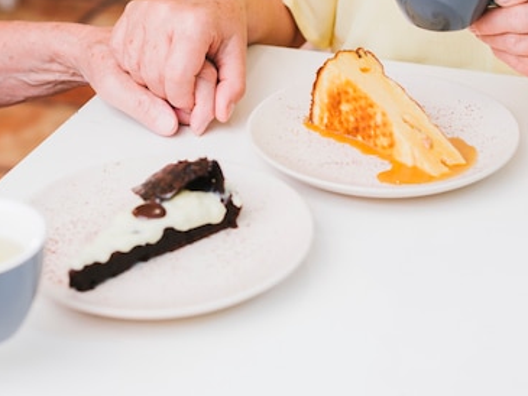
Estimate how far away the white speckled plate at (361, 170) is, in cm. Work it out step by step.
Opposite edges: (248, 136), (520, 136)
True size ≈ 25.7 cm
Size in pixels = 520 - 248 = 272 px
Focal length ≈ 1090 px
Depth = focal length · true size / size in pixels = 1090 · 25.7 / 272 = 103.0 cm
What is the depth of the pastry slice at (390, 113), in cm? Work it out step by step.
Opposite edges: (327, 58), (436, 179)
True size ≈ 15.2 cm
Size in pixels = √((436 - 327)² + (179 - 58)²) = 163 px
Depth = focal length · true size / size in pixels = 1090 · 15.2 / 163 = 101.6 cm
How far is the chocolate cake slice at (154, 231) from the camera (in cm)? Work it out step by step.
Opposite edges: (67, 281), (242, 205)
True size ≈ 15.0 cm
Size in pixels = √((242 - 67)² + (281 - 205)²) = 191 px
Depth = focal length · true size / size in pixels = 1090 · 15.0 / 191 = 85.6 cm
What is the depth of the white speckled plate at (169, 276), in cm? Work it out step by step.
Opposite edges: (45, 246), (313, 227)
True size ≈ 21.2 cm
Size in pixels = √((313 - 45)² + (246 - 227)²) = 269 px
Depth = focal length · true size / size in pixels = 1090 · 21.2 / 269 = 85.9 cm
